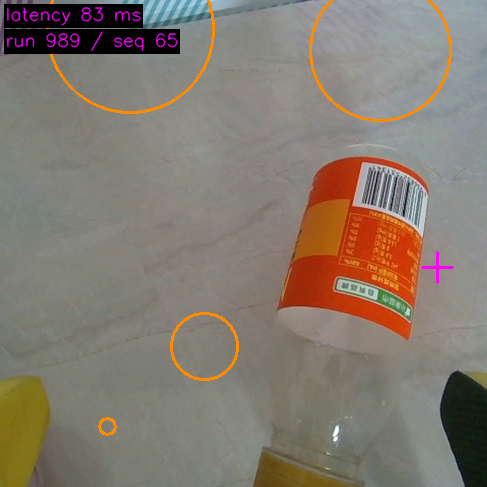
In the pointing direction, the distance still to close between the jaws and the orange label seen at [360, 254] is 0.075 m.
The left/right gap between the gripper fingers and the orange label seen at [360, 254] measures 0.047 m right.
